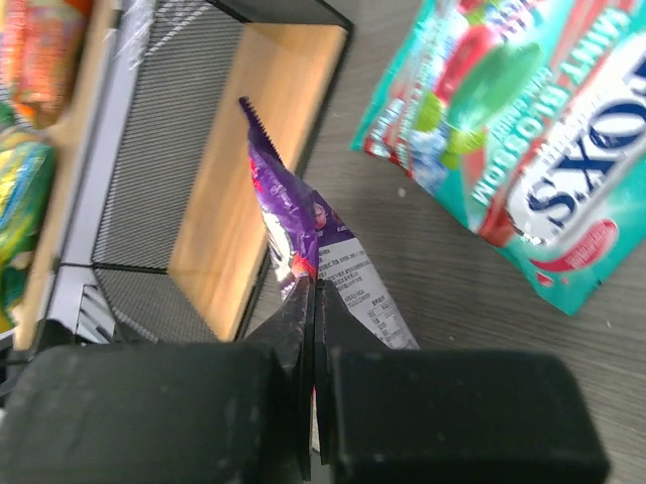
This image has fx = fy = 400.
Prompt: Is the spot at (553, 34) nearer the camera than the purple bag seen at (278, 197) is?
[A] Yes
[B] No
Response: B

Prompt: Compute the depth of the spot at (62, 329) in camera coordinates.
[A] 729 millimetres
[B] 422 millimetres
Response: B

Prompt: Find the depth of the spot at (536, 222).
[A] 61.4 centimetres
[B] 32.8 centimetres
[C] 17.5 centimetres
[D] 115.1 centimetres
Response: C

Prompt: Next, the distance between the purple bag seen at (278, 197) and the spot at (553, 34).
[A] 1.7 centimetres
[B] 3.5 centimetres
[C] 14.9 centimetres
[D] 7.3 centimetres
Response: C

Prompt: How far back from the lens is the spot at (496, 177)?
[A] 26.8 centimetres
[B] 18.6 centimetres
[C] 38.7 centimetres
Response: B

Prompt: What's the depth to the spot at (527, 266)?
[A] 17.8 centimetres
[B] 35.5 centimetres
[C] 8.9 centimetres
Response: A

